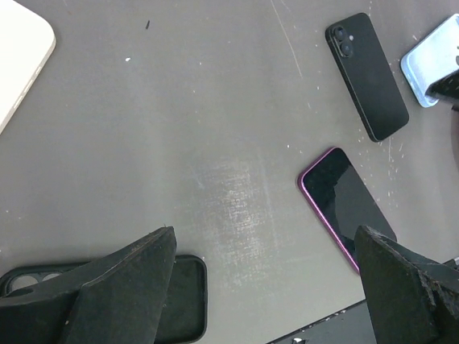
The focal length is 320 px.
Say the phone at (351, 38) is blown rightward. Does it drift toward the edge or the middle of the image?
Answer: The edge
Going by the picture, should the phone be shifted right or left to make it more off-centre?
Answer: Right
